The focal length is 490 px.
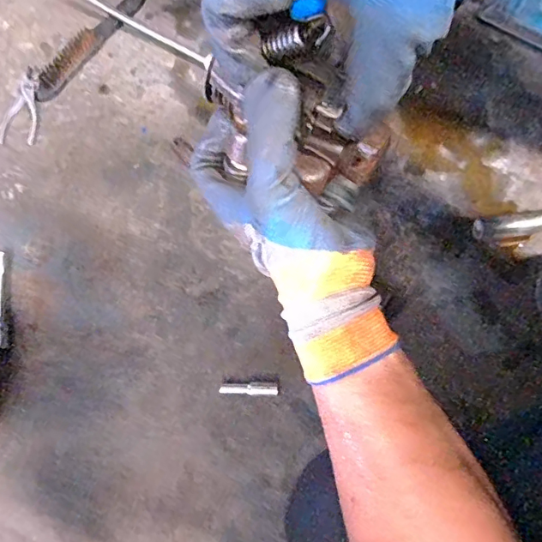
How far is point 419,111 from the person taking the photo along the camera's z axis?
0.834 meters

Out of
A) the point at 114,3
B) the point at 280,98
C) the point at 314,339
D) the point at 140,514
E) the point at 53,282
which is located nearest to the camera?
the point at 280,98

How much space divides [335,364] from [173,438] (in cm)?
44.5

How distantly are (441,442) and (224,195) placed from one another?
0.635 feet

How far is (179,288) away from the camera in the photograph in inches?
28.26

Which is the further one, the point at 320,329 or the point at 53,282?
the point at 53,282

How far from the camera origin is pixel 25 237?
747 mm

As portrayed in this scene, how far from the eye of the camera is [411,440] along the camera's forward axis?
0.854 feet

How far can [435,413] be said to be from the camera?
11.03 inches

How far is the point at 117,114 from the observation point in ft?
2.715

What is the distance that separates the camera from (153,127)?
81.1 centimetres

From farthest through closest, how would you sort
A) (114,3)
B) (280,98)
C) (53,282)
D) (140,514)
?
(114,3) → (53,282) → (140,514) → (280,98)

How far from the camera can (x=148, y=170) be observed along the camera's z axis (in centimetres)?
78.8

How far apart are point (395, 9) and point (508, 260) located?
1.992ft

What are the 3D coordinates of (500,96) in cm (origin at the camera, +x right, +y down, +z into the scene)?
(37.2, -28.0, 85.1)

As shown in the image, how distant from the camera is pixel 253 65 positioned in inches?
9.53

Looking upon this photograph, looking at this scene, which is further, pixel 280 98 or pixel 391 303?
pixel 391 303

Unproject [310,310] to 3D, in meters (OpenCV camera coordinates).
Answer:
(0.022, 0.024, 0.275)

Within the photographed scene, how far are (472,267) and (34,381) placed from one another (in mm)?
650

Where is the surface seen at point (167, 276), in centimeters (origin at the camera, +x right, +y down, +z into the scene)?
(-15.5, 1.1, 72.4)

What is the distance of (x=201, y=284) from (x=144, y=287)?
3.34 inches

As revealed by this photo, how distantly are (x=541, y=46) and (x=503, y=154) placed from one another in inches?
7.86

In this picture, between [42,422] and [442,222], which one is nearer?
[42,422]
